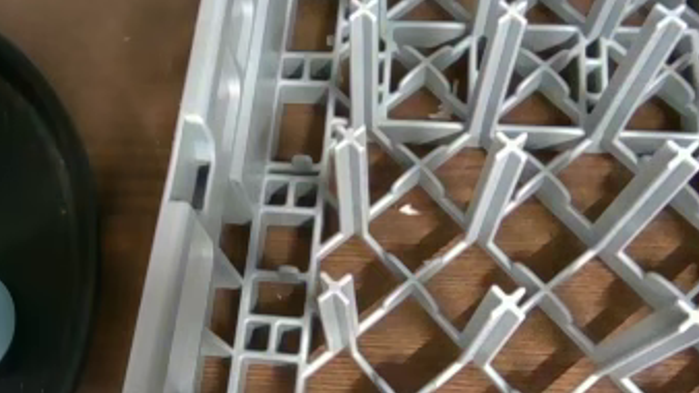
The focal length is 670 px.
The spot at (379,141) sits 32.1 cm from the camera.
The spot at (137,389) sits 19.2 cm from the camera.
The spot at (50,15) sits 38.2 cm from the camera.
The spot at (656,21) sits 25.2 cm from the camera.
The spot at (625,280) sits 30.0 cm from the camera.
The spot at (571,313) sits 29.8 cm from the camera.
